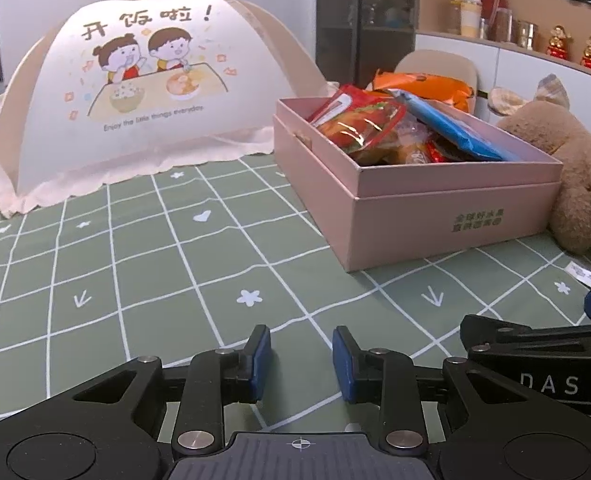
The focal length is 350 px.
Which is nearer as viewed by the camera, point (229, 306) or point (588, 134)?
point (229, 306)

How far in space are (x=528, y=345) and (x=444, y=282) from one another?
0.106 meters

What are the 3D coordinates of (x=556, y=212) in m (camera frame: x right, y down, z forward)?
(0.221, -0.025, 0.241)

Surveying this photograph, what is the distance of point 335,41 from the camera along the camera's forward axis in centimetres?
175.3

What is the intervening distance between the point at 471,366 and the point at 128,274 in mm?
207

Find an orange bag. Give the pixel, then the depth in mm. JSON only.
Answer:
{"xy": [426, 84], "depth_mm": 408}

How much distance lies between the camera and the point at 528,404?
0.061 metres

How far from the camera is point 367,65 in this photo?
1612 millimetres

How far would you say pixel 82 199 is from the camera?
312mm

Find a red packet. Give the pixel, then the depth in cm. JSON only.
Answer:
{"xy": [363, 129], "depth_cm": 27.7}

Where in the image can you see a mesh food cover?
[143,96]

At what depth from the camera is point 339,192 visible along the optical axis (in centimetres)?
20.8

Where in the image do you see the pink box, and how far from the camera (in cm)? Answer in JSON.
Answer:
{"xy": [450, 219], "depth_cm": 21.6}

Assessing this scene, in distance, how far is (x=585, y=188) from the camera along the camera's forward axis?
0.719 ft

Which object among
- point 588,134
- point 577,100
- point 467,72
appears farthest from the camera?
point 467,72

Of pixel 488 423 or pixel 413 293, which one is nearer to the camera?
pixel 488 423

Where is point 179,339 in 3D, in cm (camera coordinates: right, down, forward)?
(-6.0, 5.1, 17.2)

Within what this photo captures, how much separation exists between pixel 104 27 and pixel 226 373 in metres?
0.462

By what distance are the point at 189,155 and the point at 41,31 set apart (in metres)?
1.746

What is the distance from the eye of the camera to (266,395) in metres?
0.147

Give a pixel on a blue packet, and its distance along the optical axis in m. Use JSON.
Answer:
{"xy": [455, 129], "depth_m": 0.254}

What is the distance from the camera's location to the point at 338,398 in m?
0.145
